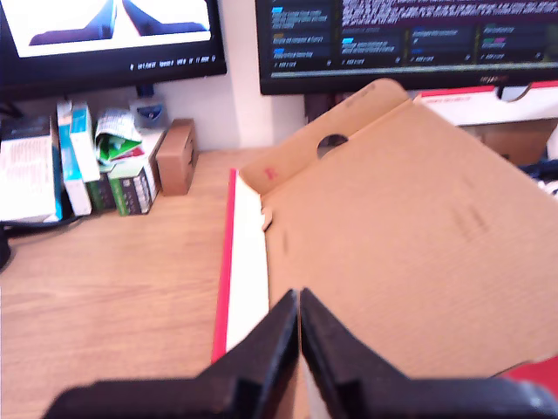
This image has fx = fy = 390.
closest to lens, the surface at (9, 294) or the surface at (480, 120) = surface at (9, 294)
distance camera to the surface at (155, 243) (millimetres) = 401
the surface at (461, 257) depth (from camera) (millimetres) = 228
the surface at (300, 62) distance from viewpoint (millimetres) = 465
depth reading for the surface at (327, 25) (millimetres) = 448
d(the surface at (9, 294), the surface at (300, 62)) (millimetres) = 377
